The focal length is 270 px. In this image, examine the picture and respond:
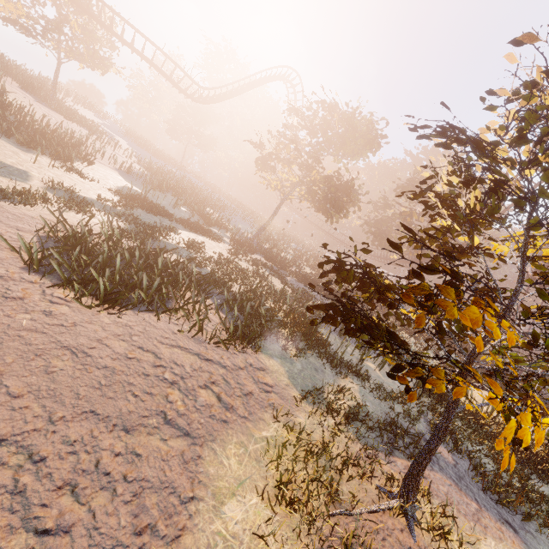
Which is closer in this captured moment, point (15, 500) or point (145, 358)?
point (15, 500)

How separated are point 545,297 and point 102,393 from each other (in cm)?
570

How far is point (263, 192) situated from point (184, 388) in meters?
57.0

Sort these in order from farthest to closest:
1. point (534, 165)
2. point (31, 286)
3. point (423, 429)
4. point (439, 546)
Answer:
1. point (423, 429)
2. point (31, 286)
3. point (439, 546)
4. point (534, 165)

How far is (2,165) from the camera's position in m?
11.7

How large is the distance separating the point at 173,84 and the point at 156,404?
3081 centimetres

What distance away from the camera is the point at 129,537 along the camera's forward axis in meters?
3.15

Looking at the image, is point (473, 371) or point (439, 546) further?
point (439, 546)

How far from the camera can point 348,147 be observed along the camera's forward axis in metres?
24.4

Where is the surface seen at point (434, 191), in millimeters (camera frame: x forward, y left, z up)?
(5516, -3215, 1663)

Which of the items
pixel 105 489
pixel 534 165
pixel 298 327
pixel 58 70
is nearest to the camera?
pixel 105 489

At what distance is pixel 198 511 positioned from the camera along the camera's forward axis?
149 inches

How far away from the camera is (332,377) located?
9148 mm

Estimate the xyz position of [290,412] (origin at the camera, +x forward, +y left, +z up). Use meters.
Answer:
(6.61, -0.38, -3.32)

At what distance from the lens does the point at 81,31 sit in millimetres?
24609

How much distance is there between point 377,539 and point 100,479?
4.46m

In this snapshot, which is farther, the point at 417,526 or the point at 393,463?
the point at 393,463

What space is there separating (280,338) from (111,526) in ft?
23.2

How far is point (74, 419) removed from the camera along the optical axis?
3.84 m

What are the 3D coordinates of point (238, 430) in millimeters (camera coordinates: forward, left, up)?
(5371, 697, -3046)

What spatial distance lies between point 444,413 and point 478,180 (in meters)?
4.03

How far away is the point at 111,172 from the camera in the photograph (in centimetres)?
2050

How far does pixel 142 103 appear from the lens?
173 ft
